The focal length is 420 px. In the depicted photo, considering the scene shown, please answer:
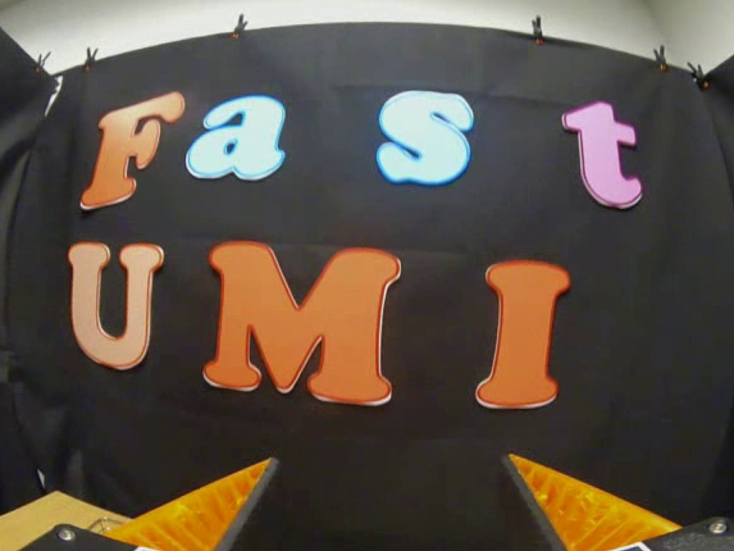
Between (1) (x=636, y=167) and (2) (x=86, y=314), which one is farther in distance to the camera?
(2) (x=86, y=314)

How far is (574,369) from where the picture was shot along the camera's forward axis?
654 mm

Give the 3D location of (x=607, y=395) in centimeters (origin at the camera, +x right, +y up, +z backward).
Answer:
(43.2, -24.6, -64.0)

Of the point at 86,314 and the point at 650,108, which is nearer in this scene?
the point at 650,108

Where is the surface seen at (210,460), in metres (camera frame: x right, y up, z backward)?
(-0.328, -0.429, -0.743)

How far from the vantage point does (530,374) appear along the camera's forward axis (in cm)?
66.2

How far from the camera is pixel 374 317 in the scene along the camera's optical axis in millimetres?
703

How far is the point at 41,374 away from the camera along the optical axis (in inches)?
33.70

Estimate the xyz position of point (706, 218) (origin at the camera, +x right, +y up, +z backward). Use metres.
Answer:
(0.693, 0.145, -0.651)

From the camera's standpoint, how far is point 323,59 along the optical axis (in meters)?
0.799

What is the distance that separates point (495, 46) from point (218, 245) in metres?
0.758

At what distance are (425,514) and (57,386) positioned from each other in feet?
3.216

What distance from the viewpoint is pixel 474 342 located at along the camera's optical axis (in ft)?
2.236

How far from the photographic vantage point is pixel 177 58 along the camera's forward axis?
878mm

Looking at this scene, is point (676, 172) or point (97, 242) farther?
point (97, 242)

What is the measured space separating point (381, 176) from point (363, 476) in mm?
626

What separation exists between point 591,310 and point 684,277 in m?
0.230

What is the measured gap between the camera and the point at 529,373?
26.09 inches

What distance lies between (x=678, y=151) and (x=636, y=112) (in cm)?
13.5

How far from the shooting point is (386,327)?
70.4cm

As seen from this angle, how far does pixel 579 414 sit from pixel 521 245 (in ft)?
1.200
